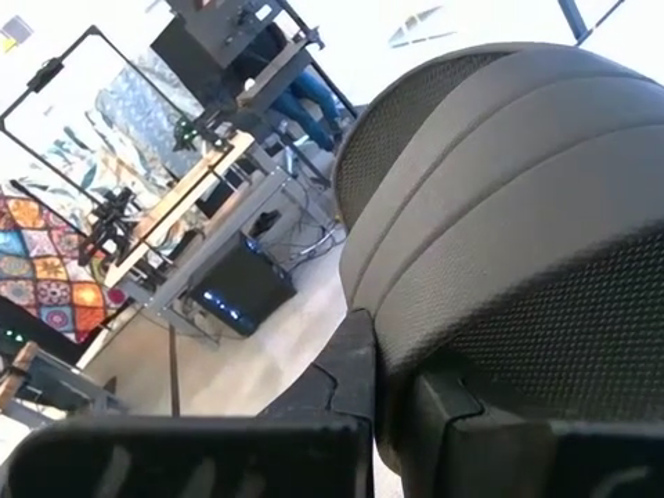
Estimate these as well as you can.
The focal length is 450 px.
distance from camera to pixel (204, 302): 9.4 feet
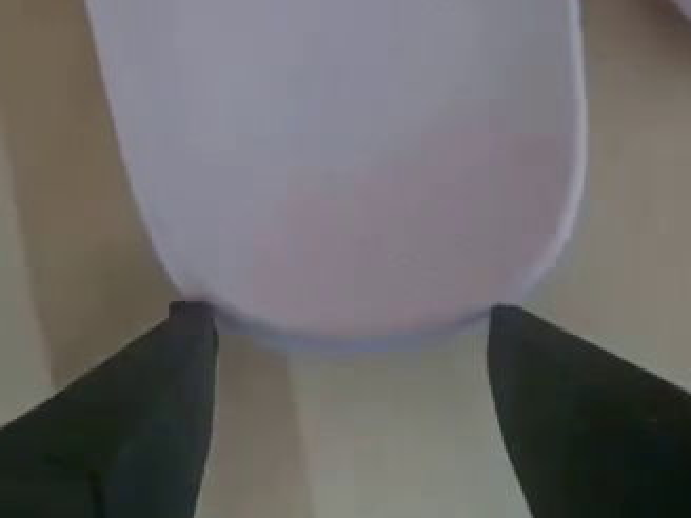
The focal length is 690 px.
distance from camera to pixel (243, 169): 0.4 feet
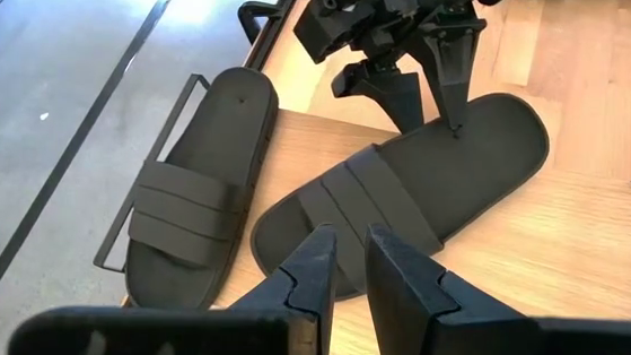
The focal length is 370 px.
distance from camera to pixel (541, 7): 1.8 feet
